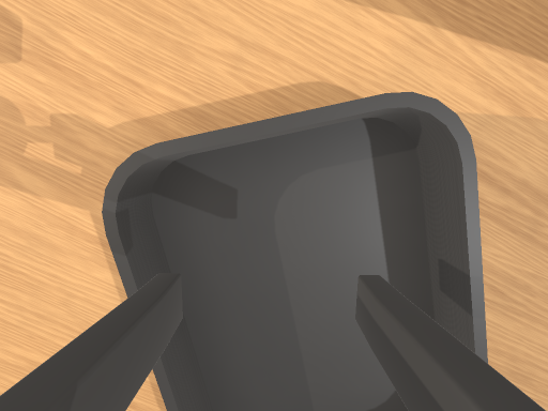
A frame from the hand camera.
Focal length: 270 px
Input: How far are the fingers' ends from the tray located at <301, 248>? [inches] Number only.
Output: 3.4
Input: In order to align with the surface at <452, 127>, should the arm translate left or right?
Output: right
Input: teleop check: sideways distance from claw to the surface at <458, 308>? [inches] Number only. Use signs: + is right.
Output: 4.8
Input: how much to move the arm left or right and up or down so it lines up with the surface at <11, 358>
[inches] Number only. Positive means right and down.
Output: (-8.4, 4.1)
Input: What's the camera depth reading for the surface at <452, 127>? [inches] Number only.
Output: 5.4
